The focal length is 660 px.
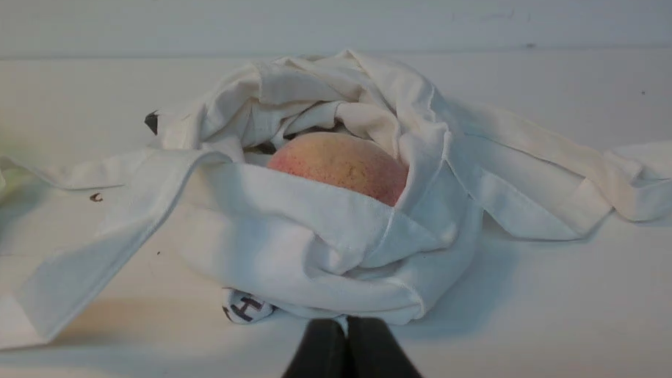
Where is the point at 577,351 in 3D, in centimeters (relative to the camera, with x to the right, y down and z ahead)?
(11.4, 7.7, 31.7)

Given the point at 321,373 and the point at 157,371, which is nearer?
the point at 321,373

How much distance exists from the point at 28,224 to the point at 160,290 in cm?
10.3

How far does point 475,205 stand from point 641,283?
0.09 metres

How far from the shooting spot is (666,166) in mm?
404

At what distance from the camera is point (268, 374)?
0.31 meters

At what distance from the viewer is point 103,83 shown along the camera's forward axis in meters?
0.54

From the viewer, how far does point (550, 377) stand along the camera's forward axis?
1.003 ft

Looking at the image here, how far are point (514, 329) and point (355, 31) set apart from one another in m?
0.31

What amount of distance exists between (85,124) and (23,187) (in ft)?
0.26

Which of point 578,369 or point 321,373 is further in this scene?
point 578,369

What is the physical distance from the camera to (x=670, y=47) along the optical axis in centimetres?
56.2

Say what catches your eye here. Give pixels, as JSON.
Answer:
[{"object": "crumpled white cloth bag", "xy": [310, 250]}]

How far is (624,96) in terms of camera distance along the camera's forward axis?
50.1cm

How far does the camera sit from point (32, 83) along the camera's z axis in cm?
54.3

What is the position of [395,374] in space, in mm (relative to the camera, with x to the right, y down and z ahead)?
(8, 26, 93)

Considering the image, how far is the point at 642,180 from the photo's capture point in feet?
1.31

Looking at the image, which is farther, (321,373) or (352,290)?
(352,290)
